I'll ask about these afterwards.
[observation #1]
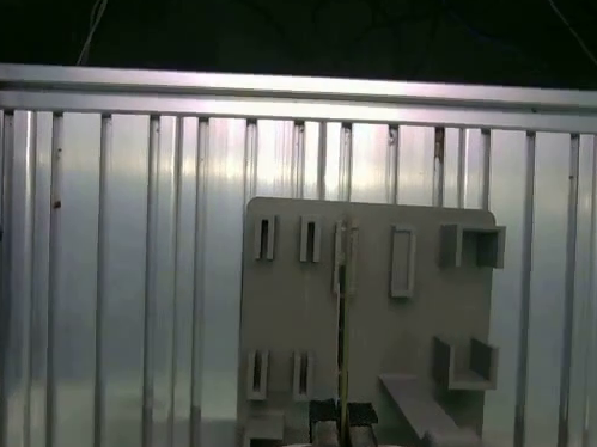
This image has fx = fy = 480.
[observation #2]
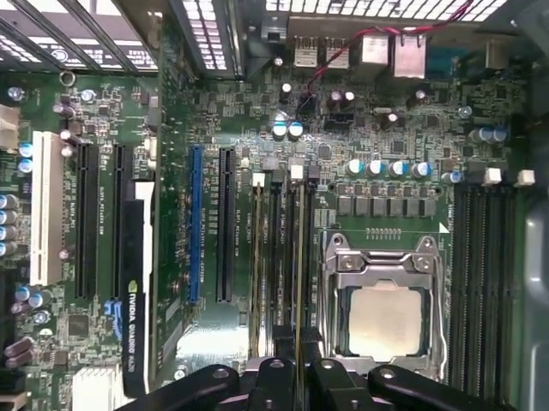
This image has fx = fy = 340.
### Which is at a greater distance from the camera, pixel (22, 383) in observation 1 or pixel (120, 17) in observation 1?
pixel (120, 17) in observation 1

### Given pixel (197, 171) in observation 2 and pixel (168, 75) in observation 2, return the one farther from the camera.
pixel (197, 171) in observation 2

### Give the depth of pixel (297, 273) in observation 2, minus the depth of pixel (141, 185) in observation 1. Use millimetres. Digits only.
-194

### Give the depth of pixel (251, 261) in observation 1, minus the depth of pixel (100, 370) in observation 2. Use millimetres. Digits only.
190

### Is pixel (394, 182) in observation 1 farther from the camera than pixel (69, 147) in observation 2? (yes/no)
Yes

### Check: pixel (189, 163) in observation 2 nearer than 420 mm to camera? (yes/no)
Yes

